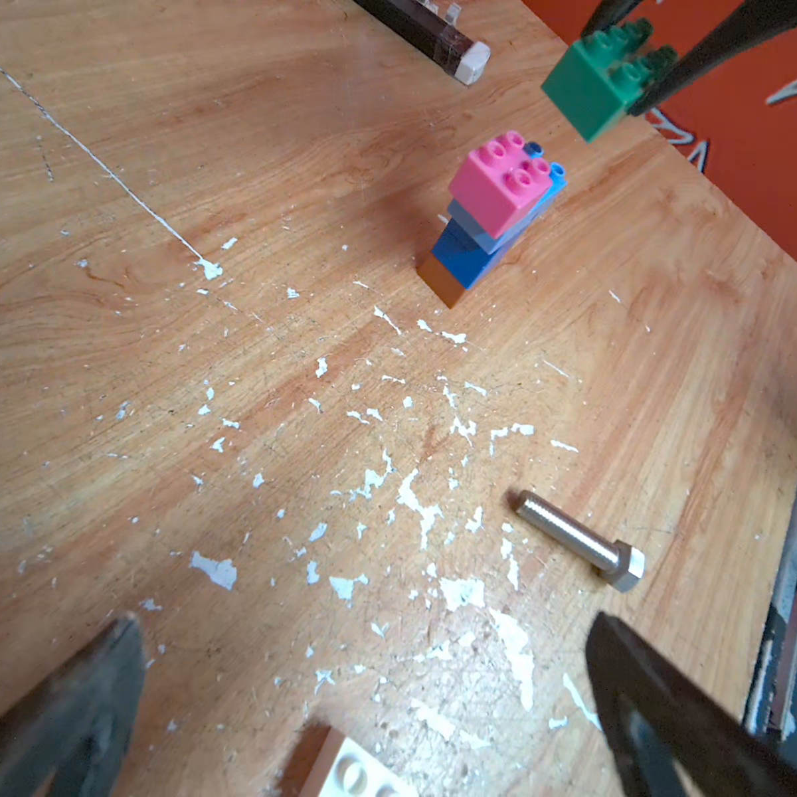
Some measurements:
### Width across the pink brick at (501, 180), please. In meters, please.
0.04 m.

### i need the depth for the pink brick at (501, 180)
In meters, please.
0.22 m.

